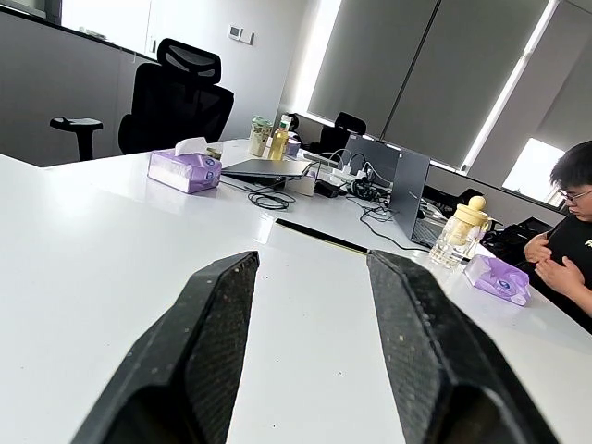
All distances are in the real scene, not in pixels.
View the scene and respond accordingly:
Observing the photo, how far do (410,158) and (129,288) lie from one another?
0.849 metres

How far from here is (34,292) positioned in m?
0.250

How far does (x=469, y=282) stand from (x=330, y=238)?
1.167 ft

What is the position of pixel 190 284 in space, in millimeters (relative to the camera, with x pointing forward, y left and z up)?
(71, 29, -11)

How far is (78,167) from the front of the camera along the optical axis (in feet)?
1.671

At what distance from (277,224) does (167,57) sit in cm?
136.2

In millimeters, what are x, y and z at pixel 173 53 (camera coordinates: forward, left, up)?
(1405, 662, 935)

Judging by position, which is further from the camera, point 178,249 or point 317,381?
point 178,249

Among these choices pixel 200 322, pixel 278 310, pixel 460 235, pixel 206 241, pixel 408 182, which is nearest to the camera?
pixel 200 322

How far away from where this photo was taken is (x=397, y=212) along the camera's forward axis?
3.159 feet

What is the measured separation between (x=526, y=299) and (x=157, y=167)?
0.856 meters

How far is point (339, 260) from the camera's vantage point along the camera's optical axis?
21.10 inches

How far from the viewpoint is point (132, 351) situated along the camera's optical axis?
2.18 inches

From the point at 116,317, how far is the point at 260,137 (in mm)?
1004

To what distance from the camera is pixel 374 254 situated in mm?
95

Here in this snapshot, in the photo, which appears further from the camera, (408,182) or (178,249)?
(408,182)

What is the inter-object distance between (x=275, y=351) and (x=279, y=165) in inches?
28.83

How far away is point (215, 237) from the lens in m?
0.451

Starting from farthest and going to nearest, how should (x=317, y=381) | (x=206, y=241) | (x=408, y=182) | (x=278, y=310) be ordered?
(x=408, y=182) > (x=206, y=241) > (x=278, y=310) > (x=317, y=381)

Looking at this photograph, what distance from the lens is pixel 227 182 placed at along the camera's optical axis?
2.358ft

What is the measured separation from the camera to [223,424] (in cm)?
6.8

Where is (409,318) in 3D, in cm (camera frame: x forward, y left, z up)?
(6.5, -2.4, -1.8)
